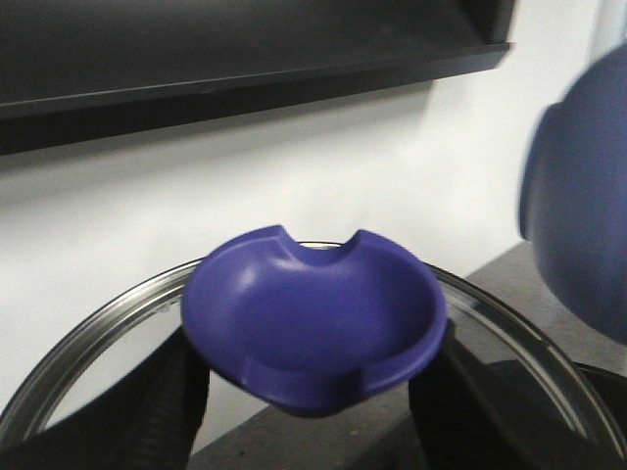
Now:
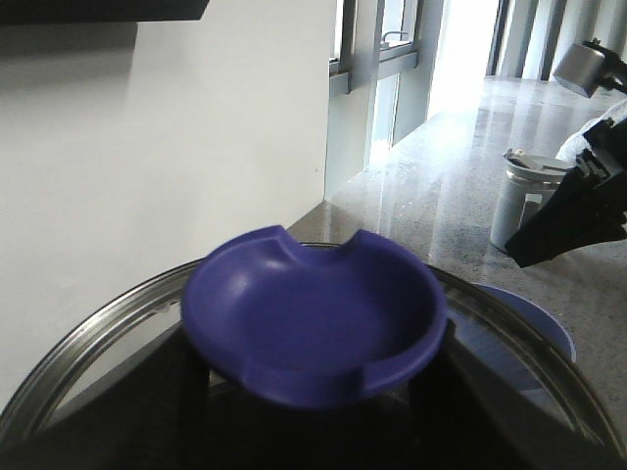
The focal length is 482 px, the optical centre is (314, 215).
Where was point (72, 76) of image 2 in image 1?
[389, 116]
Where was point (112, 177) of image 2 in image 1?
[399, 191]
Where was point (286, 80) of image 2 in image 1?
[535, 108]
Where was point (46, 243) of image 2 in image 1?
hidden
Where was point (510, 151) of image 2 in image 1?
out of view
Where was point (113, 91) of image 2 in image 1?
[411, 125]
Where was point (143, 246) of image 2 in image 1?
[409, 246]
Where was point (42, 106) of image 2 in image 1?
[370, 137]
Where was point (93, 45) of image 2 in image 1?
[405, 92]
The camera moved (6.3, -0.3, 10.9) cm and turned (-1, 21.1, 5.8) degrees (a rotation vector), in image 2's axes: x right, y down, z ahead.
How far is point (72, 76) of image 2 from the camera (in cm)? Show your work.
In image 1: (389, 116)
Lens distortion: small
Without the rotation = (389, 116) rotated by (1, -21.1, -5.8) degrees = (198, 108)
Parallax in x = 198 - 72 = 126 px
Pixels from centre = 198 - 314 = -116 px
Depth = (focal length * move right - pixels from centre * move ahead) / parallax = (482 * 6.3 - (-116) * 10.9) / 126 = (3036.6 - (-1264.4)) / 126 = 4301 / 126 = 34.1 cm
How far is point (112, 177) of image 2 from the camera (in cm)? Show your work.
In image 1: (399, 191)
Lens distortion: small
Without the rotation = (399, 191) rotated by (1, -21.1, -5.8) degrees = (216, 183)
Parallax in x = 216 - 112 = 104 px
Pixels from centre = 216 - 314 = -98 px
Depth = (focal length * move right - pixels from centre * move ahead) / parallax = (482 * 6.3 - (-98) * 10.9) / 104 = (3036.6 - (-1068.2)) / 104 = 4104.8 / 104 = 39.5 cm
